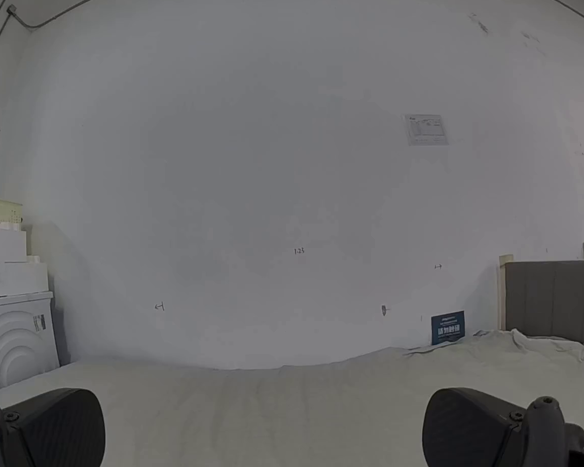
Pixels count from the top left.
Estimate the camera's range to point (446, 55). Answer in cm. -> Approx. 129.6 cm.
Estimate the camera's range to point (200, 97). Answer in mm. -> Approx. 1276 mm.
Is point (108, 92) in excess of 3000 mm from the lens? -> No.
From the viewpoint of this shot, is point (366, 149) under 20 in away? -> No.
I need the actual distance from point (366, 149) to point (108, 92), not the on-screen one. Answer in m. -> Approx. 1.443 m.
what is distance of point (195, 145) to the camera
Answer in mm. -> Approx. 1250 mm.
